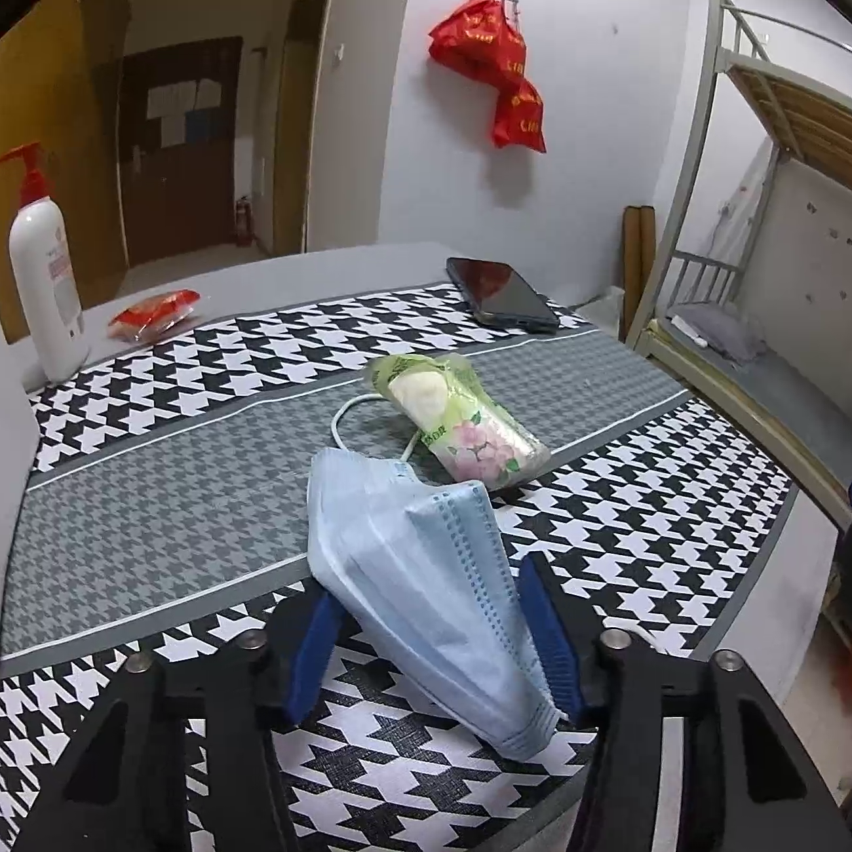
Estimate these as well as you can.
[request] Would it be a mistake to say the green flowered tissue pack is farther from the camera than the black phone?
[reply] Yes.
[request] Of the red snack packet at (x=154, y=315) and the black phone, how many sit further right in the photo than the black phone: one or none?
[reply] None.
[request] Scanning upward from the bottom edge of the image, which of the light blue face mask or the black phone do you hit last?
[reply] The black phone.
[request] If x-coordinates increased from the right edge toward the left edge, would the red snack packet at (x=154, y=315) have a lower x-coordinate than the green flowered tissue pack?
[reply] No.
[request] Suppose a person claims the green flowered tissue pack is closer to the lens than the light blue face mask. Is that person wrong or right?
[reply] Wrong.
